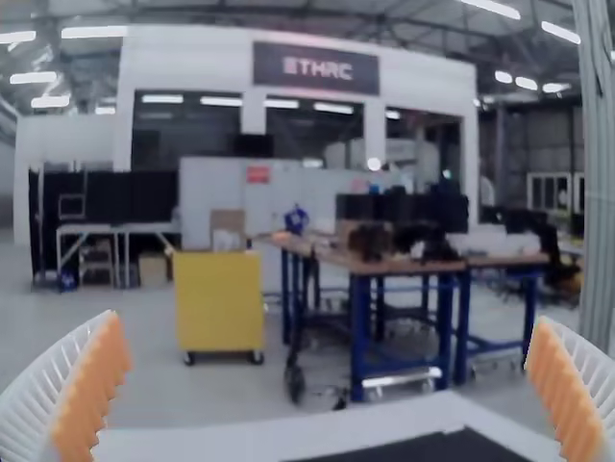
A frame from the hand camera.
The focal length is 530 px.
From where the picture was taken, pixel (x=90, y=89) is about 697 cm away.
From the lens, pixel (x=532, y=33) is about 732 cm away.
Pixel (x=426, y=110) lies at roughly 771 cm from the camera.
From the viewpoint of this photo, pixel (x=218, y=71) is 681 cm away.
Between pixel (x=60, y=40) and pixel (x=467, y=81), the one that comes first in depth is pixel (x=60, y=40).
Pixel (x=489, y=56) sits 787 cm from the camera.
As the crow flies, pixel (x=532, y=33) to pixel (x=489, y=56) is 89 cm.
